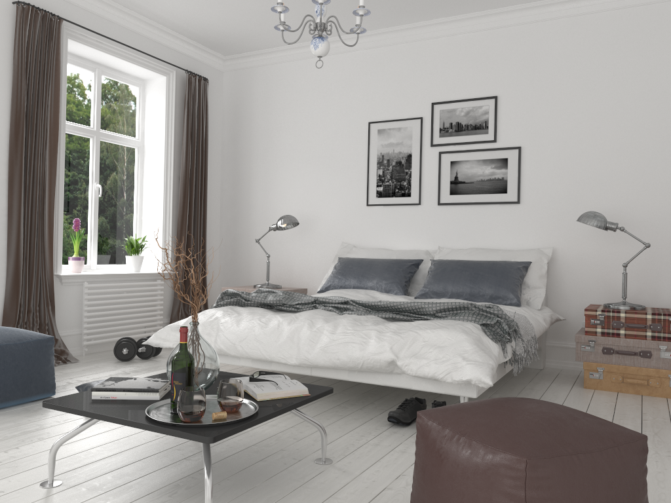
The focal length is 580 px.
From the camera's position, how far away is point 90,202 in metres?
5.35

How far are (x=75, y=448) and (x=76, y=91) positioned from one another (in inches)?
146

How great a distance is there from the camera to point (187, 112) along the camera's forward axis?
5857 millimetres

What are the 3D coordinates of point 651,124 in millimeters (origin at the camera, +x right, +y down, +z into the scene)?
(2444, -985, 4491)

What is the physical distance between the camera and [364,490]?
86.2 inches

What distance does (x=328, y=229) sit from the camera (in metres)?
5.81

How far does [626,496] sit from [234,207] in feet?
17.2

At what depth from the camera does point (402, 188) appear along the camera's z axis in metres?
5.44

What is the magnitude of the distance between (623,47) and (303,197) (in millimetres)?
3120

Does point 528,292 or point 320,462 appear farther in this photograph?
point 528,292

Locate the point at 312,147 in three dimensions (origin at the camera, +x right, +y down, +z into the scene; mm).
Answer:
(-230, -1056, 5910)

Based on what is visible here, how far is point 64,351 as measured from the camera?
4.52 metres

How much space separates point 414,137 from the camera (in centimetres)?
539

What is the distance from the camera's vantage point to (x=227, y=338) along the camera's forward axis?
344 cm

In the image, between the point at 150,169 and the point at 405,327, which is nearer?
the point at 405,327

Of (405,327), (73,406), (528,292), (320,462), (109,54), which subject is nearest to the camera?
(73,406)

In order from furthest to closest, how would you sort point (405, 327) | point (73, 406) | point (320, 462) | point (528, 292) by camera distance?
point (528, 292), point (405, 327), point (320, 462), point (73, 406)

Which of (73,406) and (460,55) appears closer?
(73,406)

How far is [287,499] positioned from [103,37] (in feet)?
14.5

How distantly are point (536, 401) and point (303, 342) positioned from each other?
1533 millimetres

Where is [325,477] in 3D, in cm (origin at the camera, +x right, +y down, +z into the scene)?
(-4, 90, 232)

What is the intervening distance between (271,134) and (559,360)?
357 cm

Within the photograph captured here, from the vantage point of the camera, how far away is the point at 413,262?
4939 millimetres
